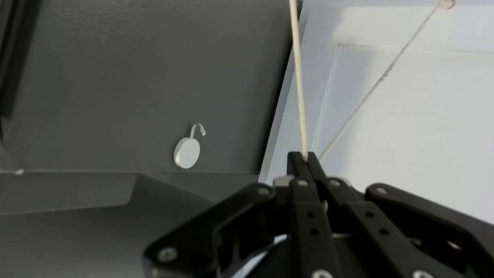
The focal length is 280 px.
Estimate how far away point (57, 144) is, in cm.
19.4
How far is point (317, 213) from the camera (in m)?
0.098
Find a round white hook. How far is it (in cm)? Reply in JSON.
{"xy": [186, 153], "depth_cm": 30.4}
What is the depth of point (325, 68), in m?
0.420
